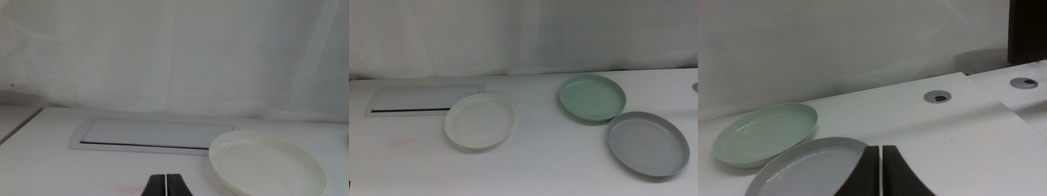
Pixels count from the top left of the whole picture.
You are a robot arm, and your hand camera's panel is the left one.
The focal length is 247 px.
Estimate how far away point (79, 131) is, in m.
0.48
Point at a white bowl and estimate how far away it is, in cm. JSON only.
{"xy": [267, 162], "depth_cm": 43.1}
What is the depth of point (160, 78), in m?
0.55
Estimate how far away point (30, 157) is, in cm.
40.3
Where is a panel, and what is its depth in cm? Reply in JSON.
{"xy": [153, 135], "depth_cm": 49.1}
